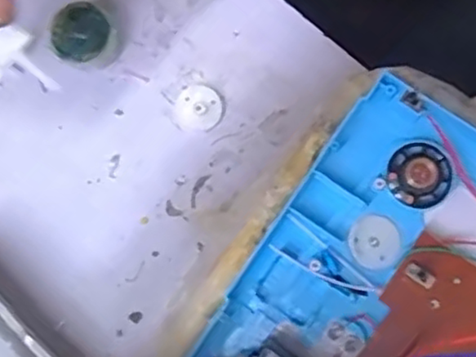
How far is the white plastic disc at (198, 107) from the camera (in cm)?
32.9
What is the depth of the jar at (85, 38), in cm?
33.1
